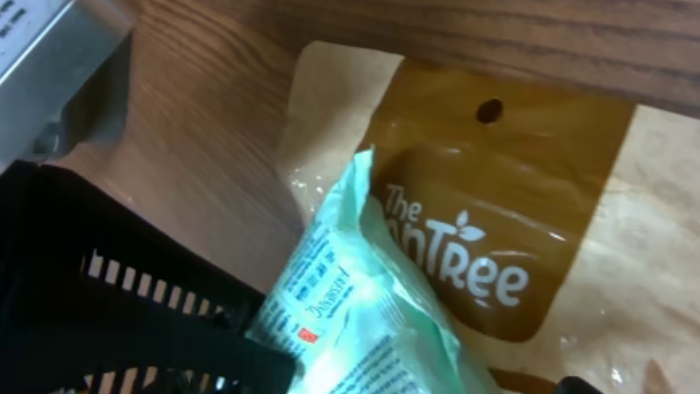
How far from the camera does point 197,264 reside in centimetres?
16.2

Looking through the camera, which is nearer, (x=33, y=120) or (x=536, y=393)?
(x=33, y=120)

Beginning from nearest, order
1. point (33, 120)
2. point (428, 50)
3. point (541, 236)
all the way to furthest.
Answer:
point (33, 120) < point (541, 236) < point (428, 50)

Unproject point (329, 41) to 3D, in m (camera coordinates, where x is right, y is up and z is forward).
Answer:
(-0.008, 0.064, 0.217)

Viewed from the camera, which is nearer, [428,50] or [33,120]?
[33,120]

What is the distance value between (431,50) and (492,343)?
0.100m

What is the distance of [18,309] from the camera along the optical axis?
101mm

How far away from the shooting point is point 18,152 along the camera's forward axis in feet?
0.317

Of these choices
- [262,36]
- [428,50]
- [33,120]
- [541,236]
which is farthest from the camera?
[262,36]

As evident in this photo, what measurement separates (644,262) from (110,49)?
117mm

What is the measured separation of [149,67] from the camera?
363 millimetres

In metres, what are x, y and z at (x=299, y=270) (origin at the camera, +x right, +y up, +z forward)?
(-0.013, -0.020, 0.141)

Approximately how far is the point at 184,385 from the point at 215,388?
0.199 feet

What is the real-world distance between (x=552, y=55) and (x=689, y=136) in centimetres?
4.5

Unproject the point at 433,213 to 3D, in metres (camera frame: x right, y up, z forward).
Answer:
(0.021, -0.004, 0.133)

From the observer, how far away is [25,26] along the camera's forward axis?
0.294 feet

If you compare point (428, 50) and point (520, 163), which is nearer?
point (520, 163)

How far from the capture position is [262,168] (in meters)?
0.266

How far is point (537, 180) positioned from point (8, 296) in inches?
4.47

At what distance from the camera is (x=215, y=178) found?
1.001 feet

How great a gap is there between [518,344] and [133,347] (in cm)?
8.8

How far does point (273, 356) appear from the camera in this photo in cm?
14.7

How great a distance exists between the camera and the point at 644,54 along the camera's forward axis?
12.5 centimetres
